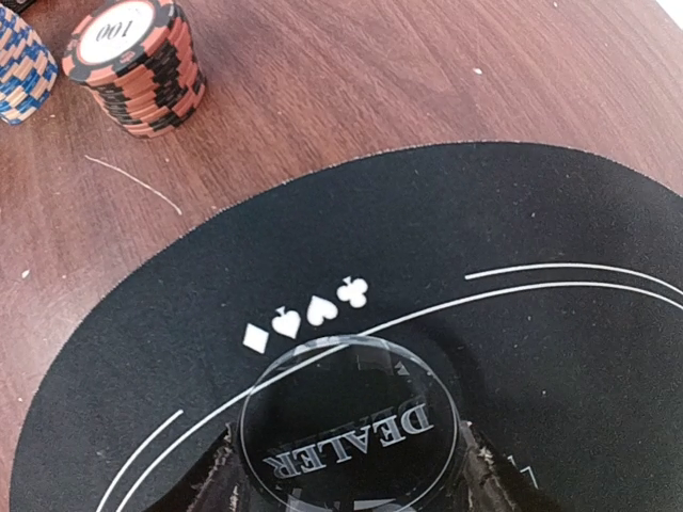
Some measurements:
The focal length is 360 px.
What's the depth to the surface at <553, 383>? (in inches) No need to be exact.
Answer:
~4 in
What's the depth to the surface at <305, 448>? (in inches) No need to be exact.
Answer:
~3 in
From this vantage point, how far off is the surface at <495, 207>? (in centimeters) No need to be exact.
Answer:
~11 cm
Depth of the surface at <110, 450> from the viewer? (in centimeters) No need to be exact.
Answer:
~9 cm
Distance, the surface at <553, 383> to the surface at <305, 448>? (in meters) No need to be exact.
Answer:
~0.08 m
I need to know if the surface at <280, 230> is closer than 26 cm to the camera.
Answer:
yes
